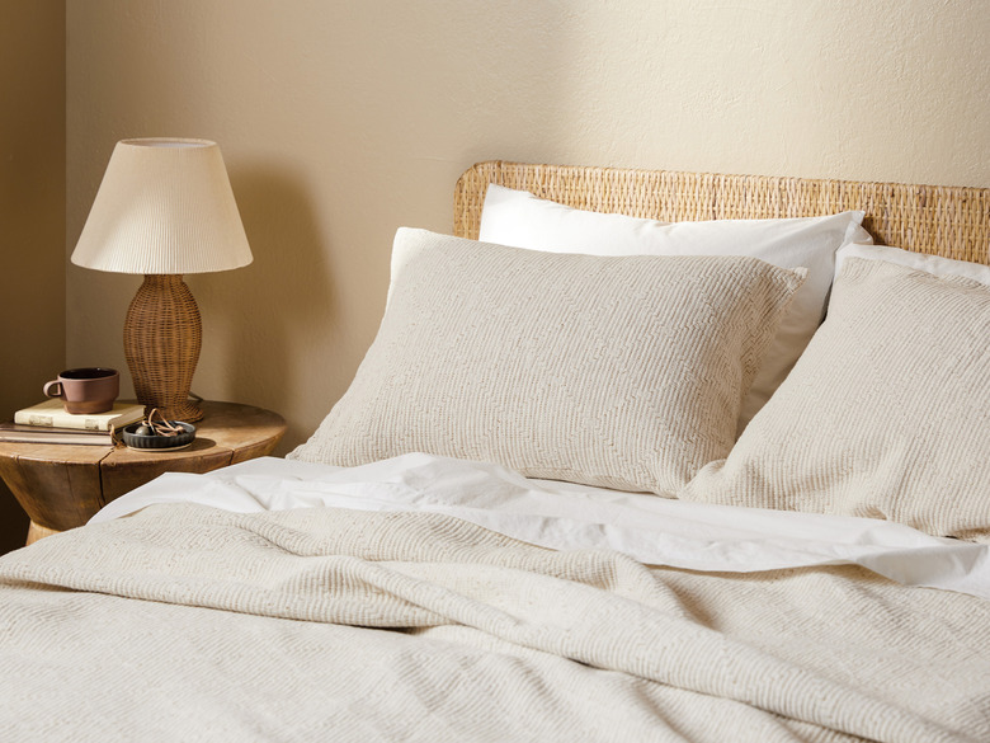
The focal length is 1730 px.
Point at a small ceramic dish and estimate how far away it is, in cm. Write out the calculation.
Position in the image: (156, 438)
Edge pixels: (123, 438), (194, 436)
Apparent size = sqrt((194 - 123)^2 + (438 - 436)^2) = 71 px
Physical size: about 11.7 cm
Distance = focal length * physical size / apparent size = 1730 * 11.7 / 71 = 285.1 cm
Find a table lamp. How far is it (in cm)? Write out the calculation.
Position in the image: (163, 245)
Edge pixels: (165, 139), (165, 415)
Apparent size = 415 - 139 = 276 px
Physical size: about 47.3 cm
Distance = focal length * physical size / apparent size = 1730 * 47.3 / 276 = 296.5 cm
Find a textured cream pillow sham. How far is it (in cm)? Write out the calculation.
Position in the image: (560, 362)
Edge pixels: (354, 381), (765, 347)
Apparent size = sqrt((765 - 354)^2 + (381 - 347)^2) = 412 px
Physical size: about 59.2 cm
Distance = focal length * physical size / apparent size = 1730 * 59.2 / 412 = 248.6 cm
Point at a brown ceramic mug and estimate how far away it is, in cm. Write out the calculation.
Position in the image: (85, 389)
Edge pixels: (45, 391), (119, 388)
Apparent size = sqrt((119 - 45)^2 + (391 - 388)^2) = 74 px
Physical size: about 12.7 cm
Distance = focal length * physical size / apparent size = 1730 * 12.7 / 74 = 296.9 cm
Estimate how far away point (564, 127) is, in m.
3.000
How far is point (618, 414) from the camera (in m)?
2.418
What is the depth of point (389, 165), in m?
3.138
